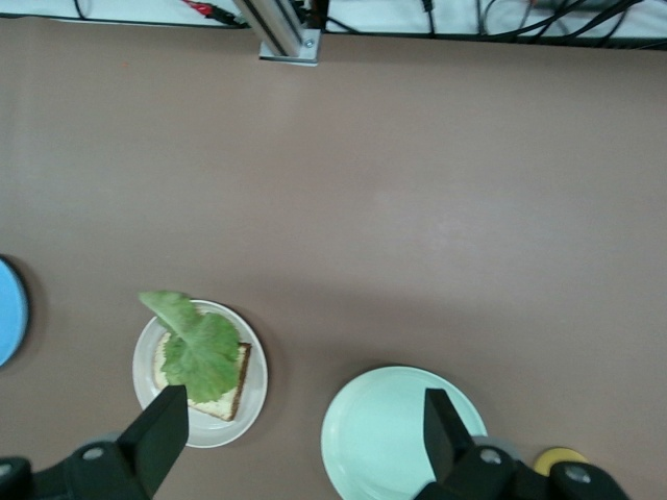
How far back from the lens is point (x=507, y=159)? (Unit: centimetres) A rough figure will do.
49 centimetres
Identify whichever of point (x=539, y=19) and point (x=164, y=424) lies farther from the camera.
Point (x=539, y=19)
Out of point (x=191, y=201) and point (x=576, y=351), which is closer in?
Point (x=576, y=351)
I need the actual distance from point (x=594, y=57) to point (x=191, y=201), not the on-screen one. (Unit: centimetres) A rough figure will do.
55 centimetres
